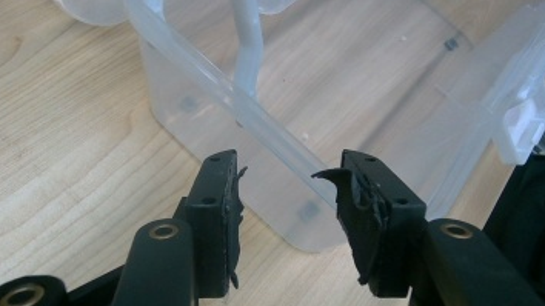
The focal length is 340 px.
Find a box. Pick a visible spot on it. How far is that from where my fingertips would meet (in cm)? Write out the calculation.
Where the fingertips would meet: at (293, 205), depth ≈ 11.4 cm
Box: at (399, 79), depth ≈ 30.8 cm
Forward = object depth - fingertip depth = 30.8 - 11.4 = 19.4 cm
Right of the fingertips ≈ 11.5 cm
Down from the fingertips ≈ -10.4 cm
Total distance = √(forward² + right² + down²) = √(19.4² + 11.5² + (-10.4)²) = 24.8 cm
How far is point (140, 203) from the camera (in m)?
0.217
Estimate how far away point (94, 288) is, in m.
0.070
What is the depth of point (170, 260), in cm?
6.6
